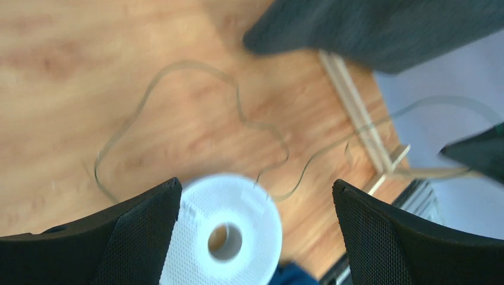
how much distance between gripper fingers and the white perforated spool roughly 9.8 inches
